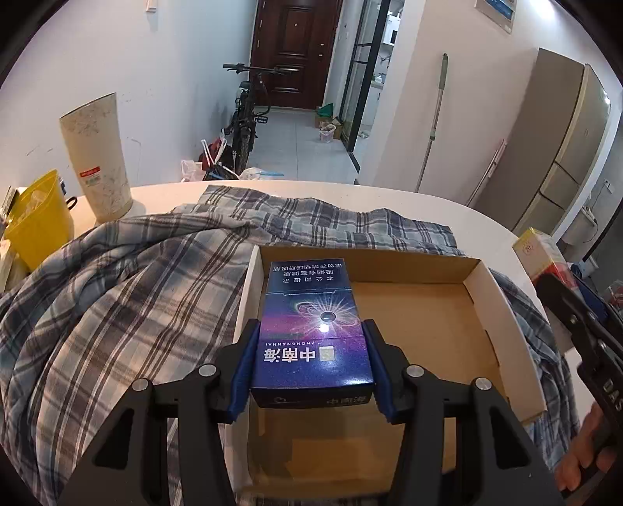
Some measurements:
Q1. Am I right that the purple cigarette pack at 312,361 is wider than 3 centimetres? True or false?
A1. True

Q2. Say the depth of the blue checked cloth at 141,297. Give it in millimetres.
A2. Its depth is about 176 millimetres.

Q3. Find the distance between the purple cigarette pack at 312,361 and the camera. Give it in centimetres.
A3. Roughly 9.1 centimetres.

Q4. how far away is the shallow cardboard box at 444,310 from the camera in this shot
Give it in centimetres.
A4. Roughly 21.9 centimetres from the viewpoint.

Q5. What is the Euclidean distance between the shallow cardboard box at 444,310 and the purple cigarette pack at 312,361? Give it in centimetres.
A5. I get 18.8 centimetres.

